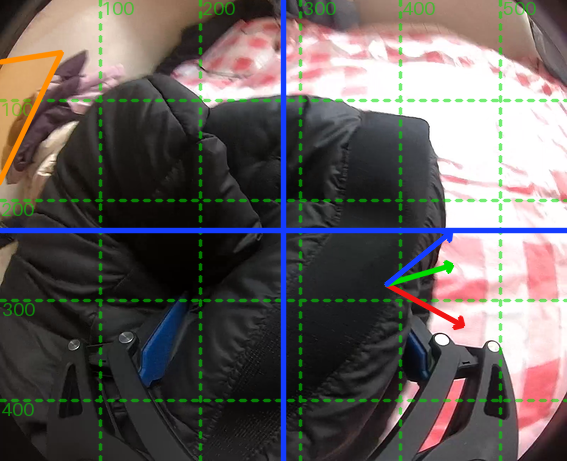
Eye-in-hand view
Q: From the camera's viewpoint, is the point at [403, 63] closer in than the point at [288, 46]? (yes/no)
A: yes
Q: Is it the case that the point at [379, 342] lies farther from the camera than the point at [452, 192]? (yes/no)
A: no
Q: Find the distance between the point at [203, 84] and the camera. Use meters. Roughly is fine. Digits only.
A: 0.52
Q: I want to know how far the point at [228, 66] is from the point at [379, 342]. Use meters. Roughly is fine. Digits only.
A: 0.80
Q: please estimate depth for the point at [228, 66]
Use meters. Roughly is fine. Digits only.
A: 0.56
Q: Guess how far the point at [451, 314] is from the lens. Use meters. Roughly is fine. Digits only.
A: 0.11
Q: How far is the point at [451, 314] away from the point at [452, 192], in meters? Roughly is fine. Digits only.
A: 0.12
